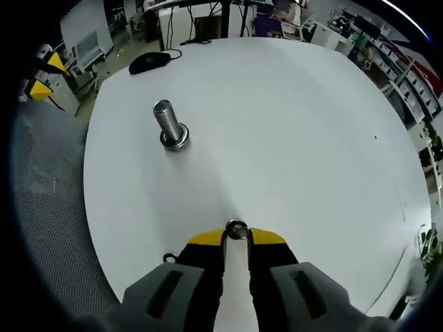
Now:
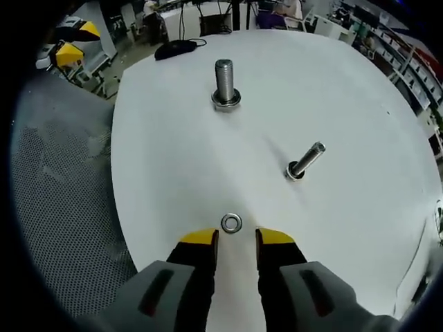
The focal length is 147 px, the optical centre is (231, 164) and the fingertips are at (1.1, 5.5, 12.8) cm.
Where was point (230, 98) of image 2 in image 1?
[178, 138]
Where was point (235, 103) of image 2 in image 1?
[181, 143]
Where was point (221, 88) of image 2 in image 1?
[166, 129]
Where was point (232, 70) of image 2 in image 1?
[173, 113]
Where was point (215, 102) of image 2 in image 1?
[164, 141]
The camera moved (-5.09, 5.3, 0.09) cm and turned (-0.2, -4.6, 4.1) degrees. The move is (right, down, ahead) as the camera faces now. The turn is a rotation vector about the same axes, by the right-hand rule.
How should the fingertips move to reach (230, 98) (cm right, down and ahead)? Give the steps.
Match in image 1: (178, 138)
Lens distortion: too large to triangulate
Estimated depth: about 16.6 cm
Right of the camera: about -0.1 cm
Down from the camera: about -8.1 cm
From the fingertips = (right, down, depth) - fingertips = (-0.1, -8.1, 16.6) - (1.1, 5.5, 12.8) = (-1.2, -13.6, 3.8) cm
Would closing now pinch that exact spot? no
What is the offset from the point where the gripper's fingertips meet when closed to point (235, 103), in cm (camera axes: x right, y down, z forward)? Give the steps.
Match in image 1: (181, 143)
Lens distortion: too large to triangulate
Estimated depth: about 16.7 cm
Right of the camera: about 0.5 cm
Down from the camera: about -7.5 cm
From the fingertips = (right, down, depth) - fingertips = (0.5, -7.5, 16.7) - (1.1, 5.5, 12.8) = (-0.6, -13.0, 3.9) cm
Would closing now pinch that exact spot? no
